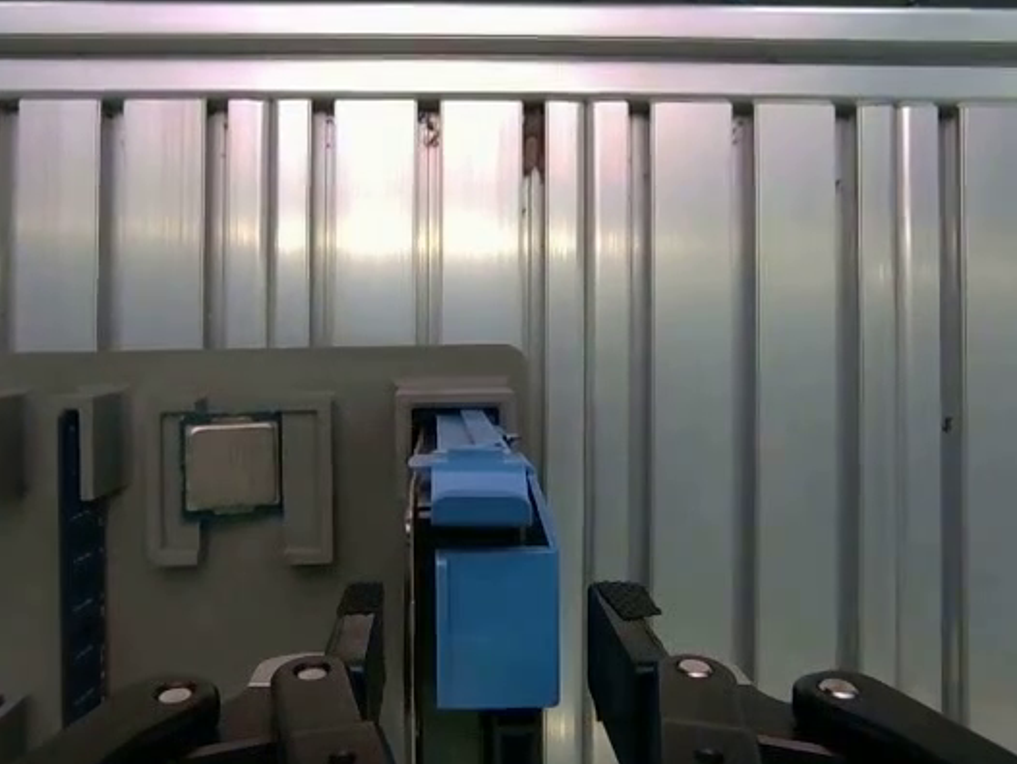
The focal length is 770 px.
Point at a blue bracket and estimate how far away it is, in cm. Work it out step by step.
Pixel: (497, 588)
Opposite edges: (435, 566), (558, 553)
Size in the image = √((558 − 435)² + (566 − 553)²) = 124 px
Actual size ≈ 2.1 cm
Depth = focal length × actual size / size in the image = 770 × 2.1 / 124 = 13.0 cm
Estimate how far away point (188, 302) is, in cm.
28.8
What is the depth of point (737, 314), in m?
0.293
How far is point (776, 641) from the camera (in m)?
0.288
